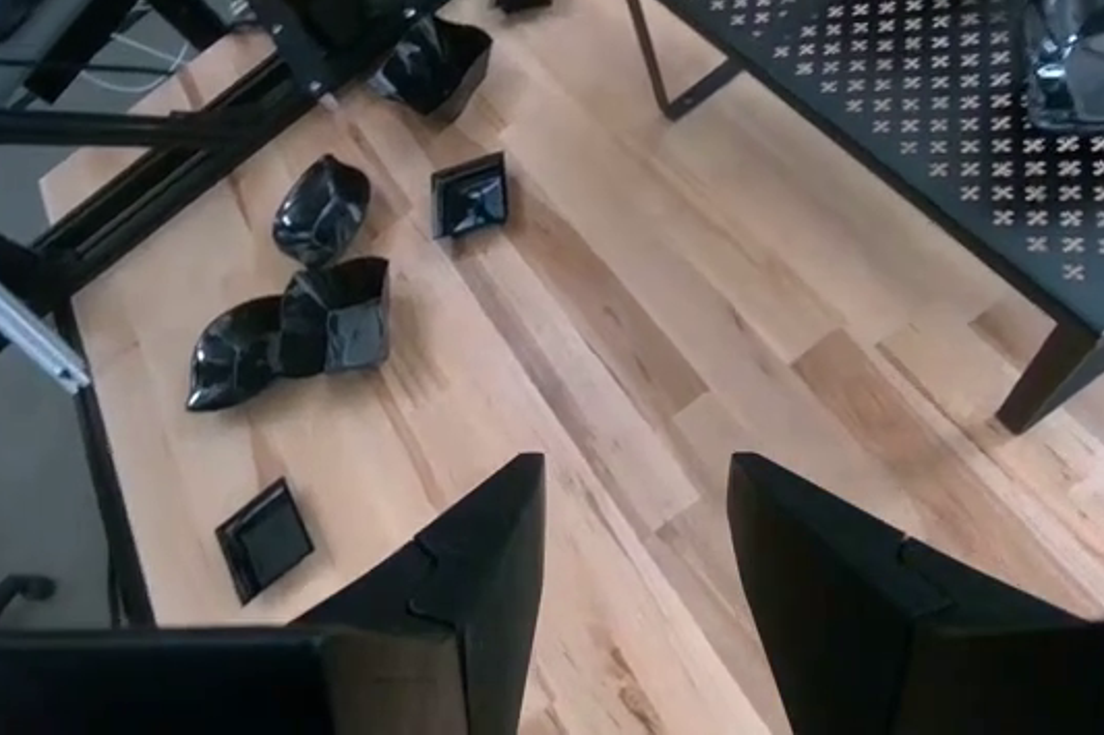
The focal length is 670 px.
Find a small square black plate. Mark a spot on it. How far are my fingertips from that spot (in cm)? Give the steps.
Where the fingertips would meet: pixel (648, 476), depth: about 10.9 cm
Small square black plate: pixel (264, 537), depth: about 45.8 cm
Ahead = object depth - fingertip depth = 45.8 - 10.9 = 34.9 cm
Right of the fingertips: about -22.9 cm
Down from the fingertips: about 10.2 cm
Straight-line distance = sqrt(ahead^2 + right^2 + down^2) = sqrt(34.9^2 + (-22.9)^2 + 10.2^2) = 43.0 cm
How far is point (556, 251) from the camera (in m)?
0.481
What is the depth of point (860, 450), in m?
0.371
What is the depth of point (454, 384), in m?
0.466
